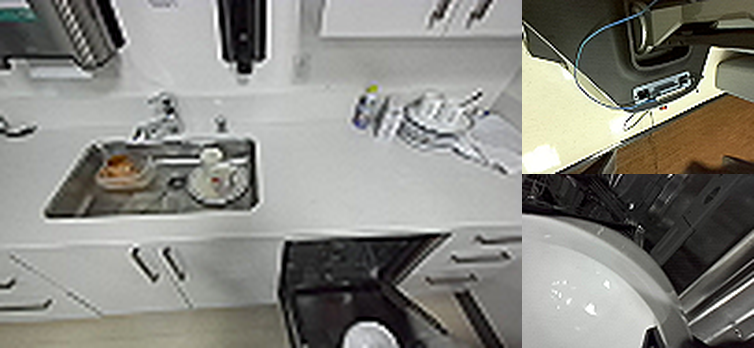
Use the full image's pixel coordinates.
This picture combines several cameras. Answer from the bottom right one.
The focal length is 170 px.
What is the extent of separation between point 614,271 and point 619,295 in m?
0.04

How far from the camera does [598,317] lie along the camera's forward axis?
143 millimetres

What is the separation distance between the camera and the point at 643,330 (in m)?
0.12

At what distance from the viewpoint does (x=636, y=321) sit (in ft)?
0.41

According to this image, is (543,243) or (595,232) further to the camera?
(543,243)

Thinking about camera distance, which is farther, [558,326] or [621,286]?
[558,326]

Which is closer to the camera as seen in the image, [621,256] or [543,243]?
[621,256]

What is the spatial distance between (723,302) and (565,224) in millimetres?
204

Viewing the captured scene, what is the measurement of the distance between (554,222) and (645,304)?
0.220ft

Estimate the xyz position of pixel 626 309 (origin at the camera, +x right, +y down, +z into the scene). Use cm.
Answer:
(-0.8, 3.7, 12.7)

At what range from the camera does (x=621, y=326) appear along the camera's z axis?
13.4 centimetres

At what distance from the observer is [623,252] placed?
0.276 feet

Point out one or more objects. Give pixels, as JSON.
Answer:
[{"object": "white bowl", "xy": [569, 295]}]

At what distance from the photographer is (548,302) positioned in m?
0.15

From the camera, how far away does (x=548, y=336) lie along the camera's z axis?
0.16m

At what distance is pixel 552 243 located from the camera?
0.10 metres

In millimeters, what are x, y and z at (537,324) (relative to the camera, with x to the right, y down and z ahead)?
(-96, 62, 163)
